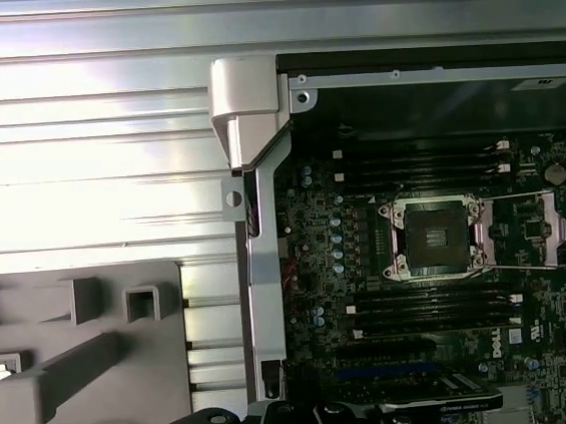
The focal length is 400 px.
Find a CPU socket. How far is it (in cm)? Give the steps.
Location: (441, 240)
Edge pixels: (391, 240), (487, 234)
Size in the image = √((487 − 391)² + (240 − 234)²) = 96 px
Real size ≈ 8.6 cm
Distance from the camera = focal length × real size ÷ size in the image = 400 × 8.6 ÷ 96 = 35.8 cm
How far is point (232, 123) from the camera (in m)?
0.21
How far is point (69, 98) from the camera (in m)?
0.37
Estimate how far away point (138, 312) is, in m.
0.34
